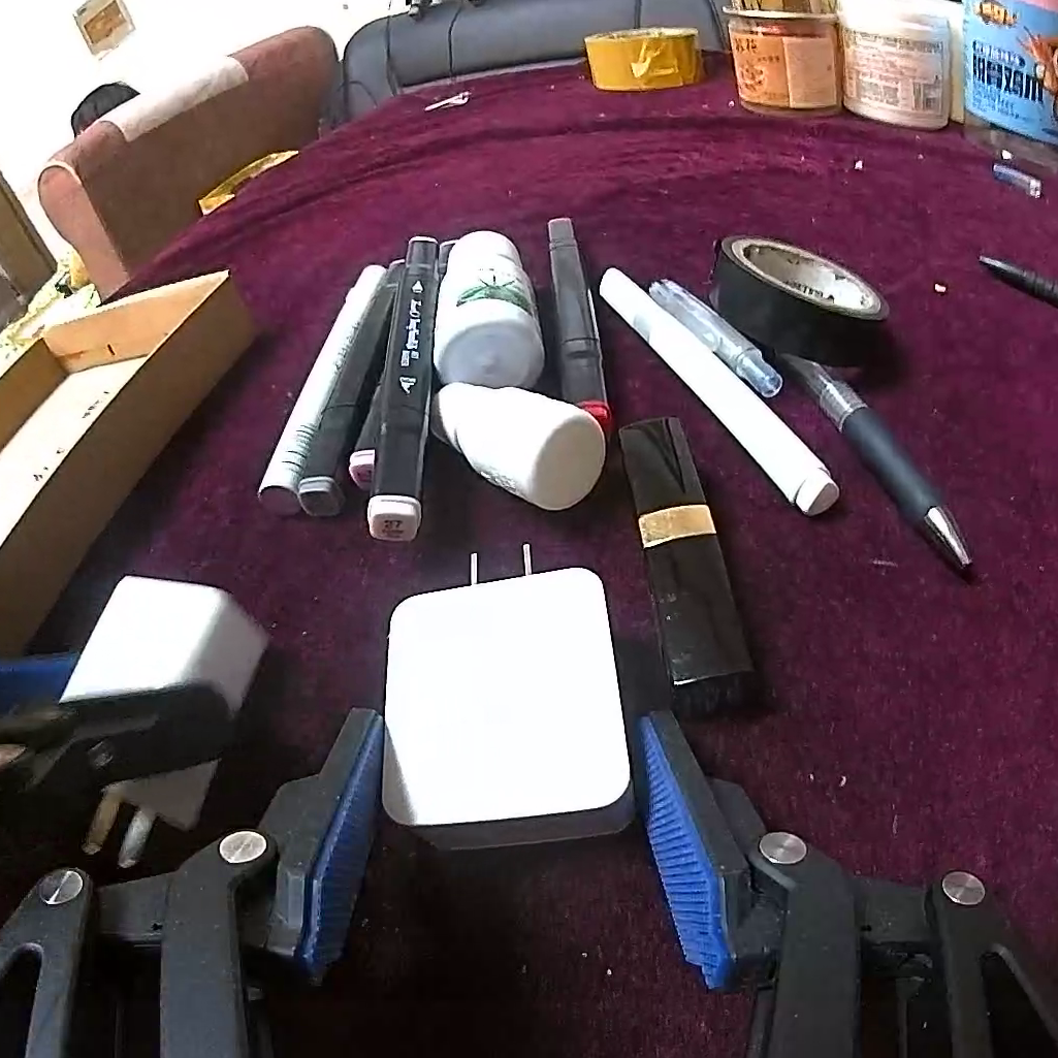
If the robot picked up the black tape roll, it would carry it to the maroon cloth near x=501, y=1019 by moving it to the left in the frame.
toward the white bottle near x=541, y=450, the camera-relative depth direction for the maroon cloth near x=501, y=1019: farther
Which way the black tape roll moves to reach the white bottle, left or right in the image: left.
With the black tape roll as the reference, the white charger block near x=506, y=743 lies to the left in the picture.
Vertical direction in the photo, the white charger block near x=506, y=743 to the black tape roll: up.
Relative to the maroon cloth near x=501, y=1019, the black tape roll in camera depth is farther.
Vertical direction in the photo, the maroon cloth near x=501, y=1019 to the black tape roll: up.
